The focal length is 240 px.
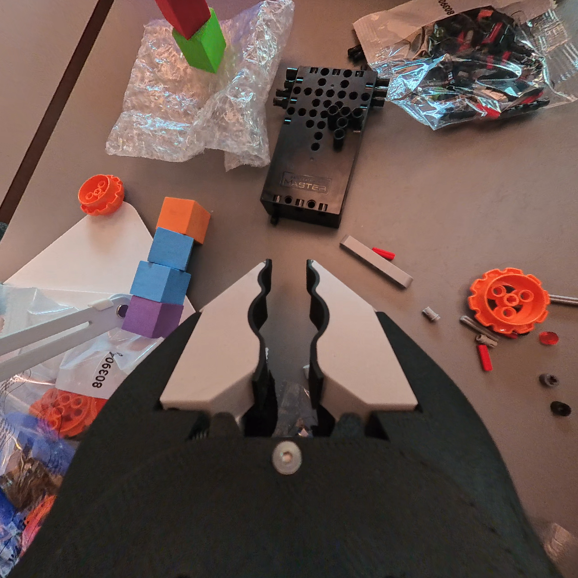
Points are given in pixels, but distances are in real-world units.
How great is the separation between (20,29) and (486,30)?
45.4cm

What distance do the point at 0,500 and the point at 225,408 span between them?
0.782ft

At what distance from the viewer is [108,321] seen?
0.165 metres

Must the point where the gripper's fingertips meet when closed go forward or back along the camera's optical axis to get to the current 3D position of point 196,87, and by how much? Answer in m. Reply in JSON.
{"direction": "forward", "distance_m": 0.045}

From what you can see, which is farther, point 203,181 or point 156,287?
point 203,181

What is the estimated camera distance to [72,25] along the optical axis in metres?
0.252

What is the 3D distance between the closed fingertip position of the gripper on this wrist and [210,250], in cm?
8.0

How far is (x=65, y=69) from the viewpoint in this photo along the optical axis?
9.73 inches

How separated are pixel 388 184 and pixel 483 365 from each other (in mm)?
136

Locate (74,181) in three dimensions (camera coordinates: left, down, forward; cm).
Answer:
(20.1, -10.1, 22.8)

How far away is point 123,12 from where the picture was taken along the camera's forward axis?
0.242m

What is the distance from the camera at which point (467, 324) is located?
0.518 ft

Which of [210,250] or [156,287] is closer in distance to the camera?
[156,287]

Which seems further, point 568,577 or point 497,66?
point 497,66

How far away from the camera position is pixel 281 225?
0.189 meters

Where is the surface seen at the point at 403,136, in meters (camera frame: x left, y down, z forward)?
(-0.085, -0.113, 0.181)

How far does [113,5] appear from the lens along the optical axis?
245mm

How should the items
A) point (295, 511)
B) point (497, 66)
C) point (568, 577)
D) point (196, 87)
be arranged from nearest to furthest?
point (295, 511) → point (568, 577) → point (497, 66) → point (196, 87)

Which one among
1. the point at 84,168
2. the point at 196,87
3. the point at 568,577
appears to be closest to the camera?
the point at 568,577

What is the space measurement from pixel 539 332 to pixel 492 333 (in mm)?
29

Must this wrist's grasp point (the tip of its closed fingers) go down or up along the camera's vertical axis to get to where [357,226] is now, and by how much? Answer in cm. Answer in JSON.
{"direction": "up", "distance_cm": 3.1}

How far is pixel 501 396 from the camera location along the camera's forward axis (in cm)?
15.1

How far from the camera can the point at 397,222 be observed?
17.4 cm

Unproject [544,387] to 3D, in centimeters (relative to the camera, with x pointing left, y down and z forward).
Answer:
(-15.5, 6.0, 14.8)

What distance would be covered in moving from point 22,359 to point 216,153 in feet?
0.615

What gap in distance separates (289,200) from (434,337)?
13.4 cm

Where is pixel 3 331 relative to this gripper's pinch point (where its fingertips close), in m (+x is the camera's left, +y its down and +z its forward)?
(0.201, 0.046, 0.019)
